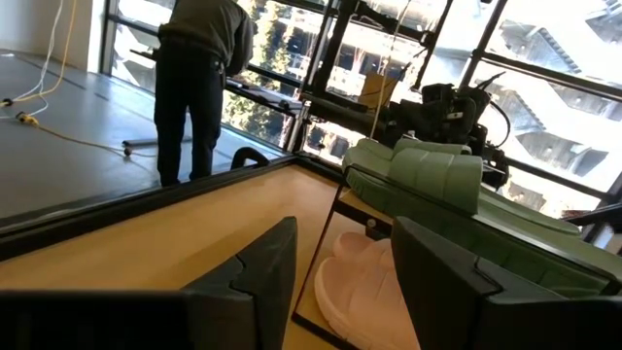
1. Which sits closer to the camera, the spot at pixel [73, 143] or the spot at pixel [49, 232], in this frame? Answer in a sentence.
When the spot at pixel [73, 143] and the spot at pixel [49, 232] are compared by distance to the camera, the closer is the spot at pixel [49, 232].
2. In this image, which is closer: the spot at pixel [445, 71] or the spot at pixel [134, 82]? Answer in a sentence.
In the depth comparison of the spot at pixel [445, 71] and the spot at pixel [134, 82], the closer one is the spot at pixel [445, 71].
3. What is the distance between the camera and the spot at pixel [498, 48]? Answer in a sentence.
In this image, the depth of the spot at pixel [498, 48] is roughly 286 cm.
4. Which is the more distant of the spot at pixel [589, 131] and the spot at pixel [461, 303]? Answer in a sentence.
Seen from the camera, of the spot at pixel [589, 131] and the spot at pixel [461, 303] the further one is the spot at pixel [589, 131].
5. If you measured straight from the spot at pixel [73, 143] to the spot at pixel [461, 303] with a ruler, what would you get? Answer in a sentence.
As the crow flies, the spot at pixel [73, 143] to the spot at pixel [461, 303] is 313 cm.
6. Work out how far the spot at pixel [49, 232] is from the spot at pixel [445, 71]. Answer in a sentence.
The 3D distance between the spot at pixel [49, 232] and the spot at pixel [445, 71] comes to 330 cm.
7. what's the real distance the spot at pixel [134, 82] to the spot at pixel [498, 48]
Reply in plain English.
Straight-line distance, the spot at pixel [134, 82] to the spot at pixel [498, 48]: 434 cm.
